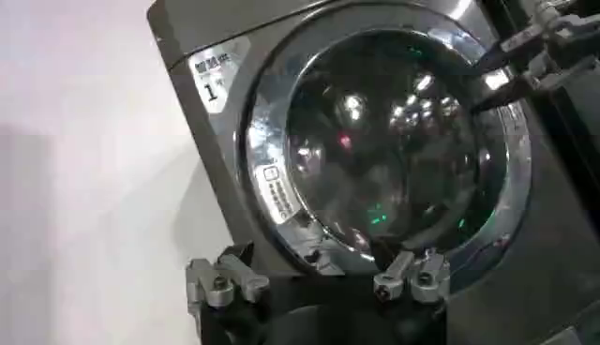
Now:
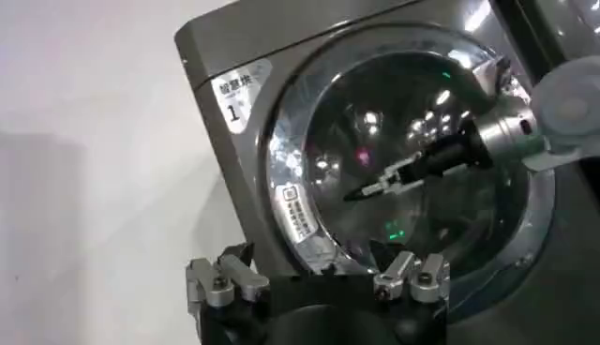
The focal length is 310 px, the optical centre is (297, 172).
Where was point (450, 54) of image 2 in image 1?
[432, 34]
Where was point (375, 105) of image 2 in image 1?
[356, 88]
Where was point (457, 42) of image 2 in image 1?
[440, 22]
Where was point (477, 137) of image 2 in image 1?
moved
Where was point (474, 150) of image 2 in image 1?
moved
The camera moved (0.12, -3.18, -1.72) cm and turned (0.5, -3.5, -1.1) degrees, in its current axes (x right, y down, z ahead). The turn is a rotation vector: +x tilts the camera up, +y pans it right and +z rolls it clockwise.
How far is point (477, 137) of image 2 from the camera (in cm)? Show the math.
In image 1: it moved, so can't triangulate
Estimated depth ~ 37.0 cm
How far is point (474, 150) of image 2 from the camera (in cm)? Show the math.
In image 1: it moved, so can't triangulate
Estimated depth ~ 37.8 cm
